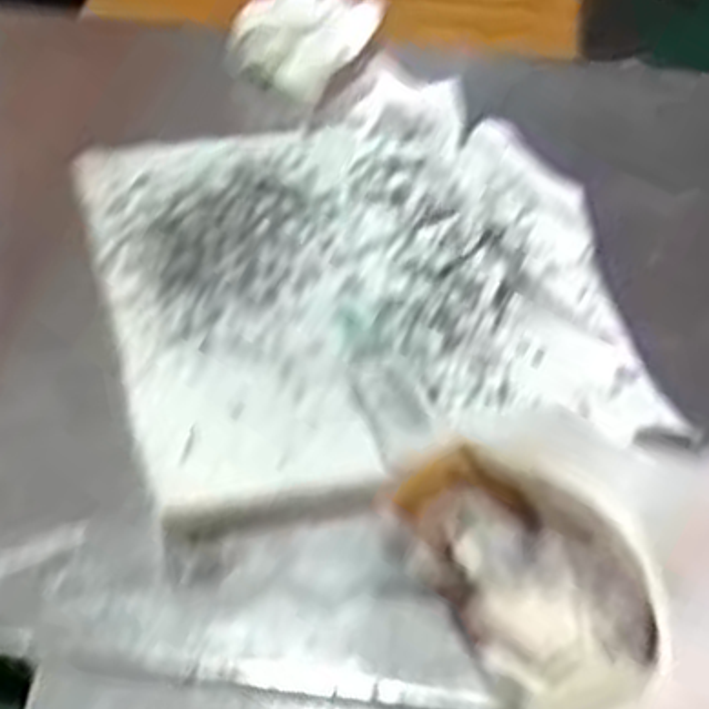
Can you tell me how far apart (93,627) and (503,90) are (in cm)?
25.1

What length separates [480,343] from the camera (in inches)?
17.52

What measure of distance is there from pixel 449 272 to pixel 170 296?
0.092 metres

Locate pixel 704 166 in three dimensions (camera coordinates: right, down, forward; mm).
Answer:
(128, -69, 523)

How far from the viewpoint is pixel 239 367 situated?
0.436m

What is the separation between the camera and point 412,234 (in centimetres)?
47.5

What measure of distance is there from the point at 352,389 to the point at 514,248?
0.280 feet

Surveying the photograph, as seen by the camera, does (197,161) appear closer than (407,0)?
Yes

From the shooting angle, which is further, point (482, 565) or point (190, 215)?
point (190, 215)

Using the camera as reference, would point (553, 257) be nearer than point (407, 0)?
Yes

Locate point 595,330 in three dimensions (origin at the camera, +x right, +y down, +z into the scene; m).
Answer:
(0.078, -0.007, 0.459)

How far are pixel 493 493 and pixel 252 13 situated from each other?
26.2cm

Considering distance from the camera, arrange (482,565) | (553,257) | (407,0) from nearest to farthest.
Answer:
(482,565) → (553,257) → (407,0)

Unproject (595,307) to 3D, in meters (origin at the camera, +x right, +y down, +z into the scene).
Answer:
(0.078, -0.015, 0.461)

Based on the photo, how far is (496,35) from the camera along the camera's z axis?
3.427 ft

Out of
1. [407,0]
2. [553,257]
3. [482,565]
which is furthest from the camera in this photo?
[407,0]

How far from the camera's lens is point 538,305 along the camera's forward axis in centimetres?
45.9

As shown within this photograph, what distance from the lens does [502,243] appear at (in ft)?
1.554

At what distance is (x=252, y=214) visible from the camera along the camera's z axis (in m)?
0.479

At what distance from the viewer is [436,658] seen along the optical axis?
1.260 ft

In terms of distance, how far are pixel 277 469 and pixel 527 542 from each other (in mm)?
81

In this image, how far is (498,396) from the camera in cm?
43.2

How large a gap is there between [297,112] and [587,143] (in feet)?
0.366
